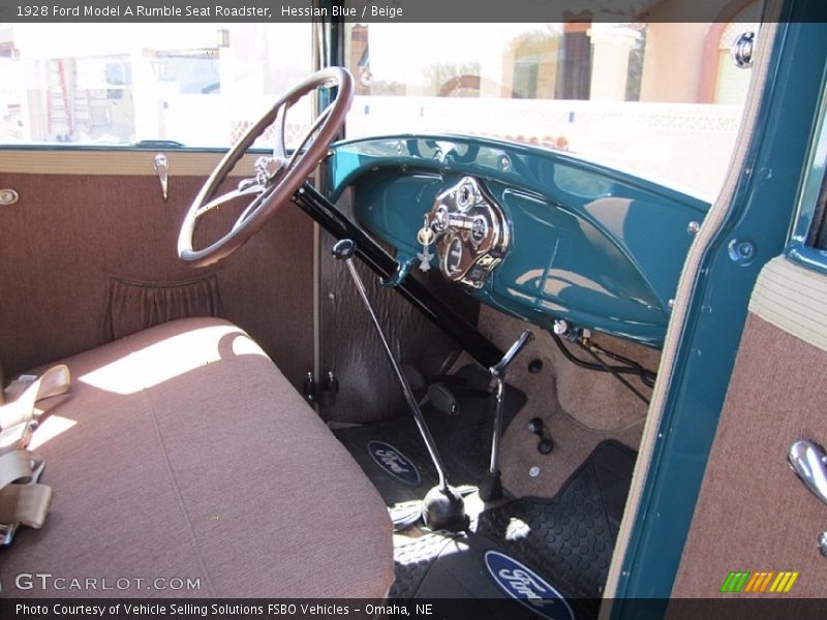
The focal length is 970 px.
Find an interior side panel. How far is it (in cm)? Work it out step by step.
Pixel: (364, 343)
Endpoints: (349, 194), (380, 417)
Size in pixels = √((380 - 349)² + (417 - 194)²) = 225 px
Physical size ≈ 41.5 cm
Depth = focal length × physical size / size in pixels = 970 × 41.5 / 225 = 178.9 cm
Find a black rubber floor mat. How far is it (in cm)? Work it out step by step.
Pixel: (410, 453)
Endpoints: (363, 469), (524, 403)
Size in pixels = √((524 - 363)² + (469 - 403)²) = 174 px
Physical size ≈ 30.4 cm
Depth = focal length × physical size / size in pixels = 970 × 30.4 / 174 = 169.5 cm
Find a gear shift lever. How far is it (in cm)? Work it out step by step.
Pixel: (440, 495)
Endpoints: (343, 239), (455, 528)
Size in pixels = √((455 - 343)² + (528 - 239)²) = 310 px
Physical size ≈ 46.5 cm
Depth = focal length × physical size / size in pixels = 970 × 46.5 / 310 = 145.5 cm
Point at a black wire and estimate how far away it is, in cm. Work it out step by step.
Pixel: (605, 367)
Endpoints: (549, 333), (655, 378)
Size in pixels = √((655 - 549)² + (378 - 333)²) = 115 px
Physical size ≈ 16.8 cm
Depth = focal length × physical size / size in pixels = 970 × 16.8 / 115 = 141.7 cm
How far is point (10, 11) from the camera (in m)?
1.477
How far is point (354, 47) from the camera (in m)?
1.673
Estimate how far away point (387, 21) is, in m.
1.612
